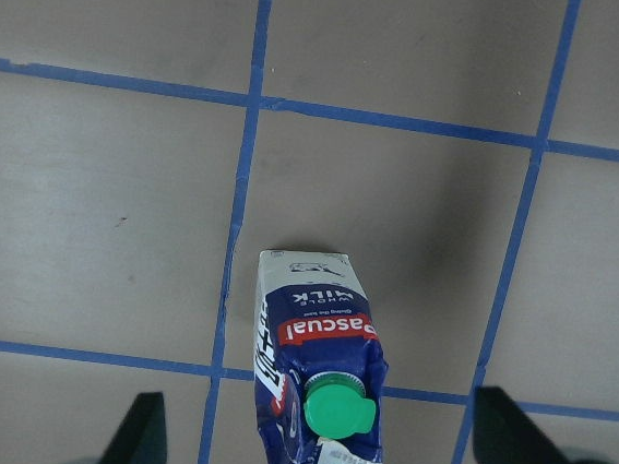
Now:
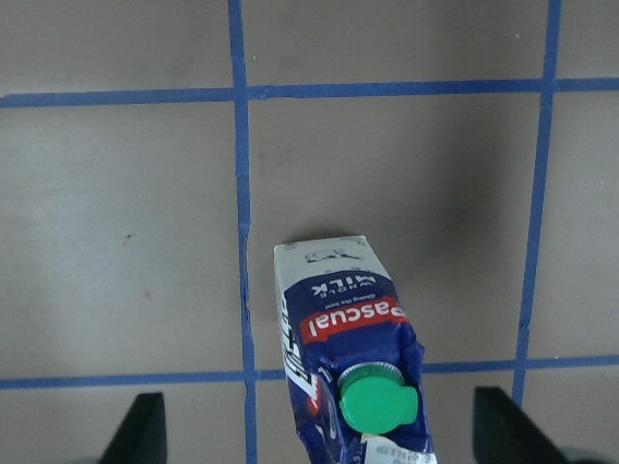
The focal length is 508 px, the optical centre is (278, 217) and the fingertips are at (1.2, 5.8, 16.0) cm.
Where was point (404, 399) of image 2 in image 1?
[363, 409]
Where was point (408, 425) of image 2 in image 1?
[363, 434]
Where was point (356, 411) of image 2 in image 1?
[318, 415]
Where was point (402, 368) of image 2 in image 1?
[365, 381]
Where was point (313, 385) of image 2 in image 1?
[280, 387]
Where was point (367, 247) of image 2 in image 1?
[348, 266]
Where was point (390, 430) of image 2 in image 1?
[345, 437]
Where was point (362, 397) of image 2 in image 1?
[325, 403]
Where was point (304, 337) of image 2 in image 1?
[280, 339]
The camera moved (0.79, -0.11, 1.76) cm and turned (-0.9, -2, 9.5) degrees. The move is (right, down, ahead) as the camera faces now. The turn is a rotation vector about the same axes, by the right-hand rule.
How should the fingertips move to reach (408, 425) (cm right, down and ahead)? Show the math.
Same point in image 1: (363, 434)
Lens distortion: small
Corrected for the turn = (363, 434) rotated by (0.9, 2, -9.5) degrees = (415, 408)
Disparity in y = 408 - 425 = -17 px
Pixels from centre = 408 - 217 = 191 px
Depth = (focal length * move down - pixels from centre * move ahead) / disparity = (508 * (-0.11) - 191 * 1.76) / (-17) = (-55.88 - 336.16) / (-17) = -392.04 / (-17) = 23.1 cm
Right of the camera = (x - centre x) * depth / focal length = (408 - 278) * 23.1 / 508 = 5.9 cm
Down from the camera = (y - centre y) * depth / focal length = (425 - 217) * 23.1 / 508 = 9.5 cm
From the fingertips = (right, down, depth) - fingertips = (5.9, 9.5, 23.1) - (1.2, 5.8, 16.0) = (4.7, 3.7, 7.1) cm
Between the fingers? no
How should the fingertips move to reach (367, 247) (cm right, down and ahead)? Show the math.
Same point in image 1: (348, 266)
Lens distortion: small
Corrected for the turn = (348, 266) rotated by (0.9, 2, -9.5) degrees = (373, 245)
Disparity in x = 373 - 367 = 6 px, too small to triangulate
Estimated depth ~ 38.8 cm
Right of the camera = (x - centre x) * depth / focal length = (367 - 278) * 38.8 / 508 = 6.8 cm
Down from the camera = (y - centre y) * depth / focal length = (247 - 217) * 38.8 / 508 = 2.3 cm
From the fingertips = (right, down, depth) - fingertips = (6.8, 2.3, 38.8) - (1.2, 5.8, 16.0) = (5.6, -3.5, 22.8) cm
Between the fingers? no
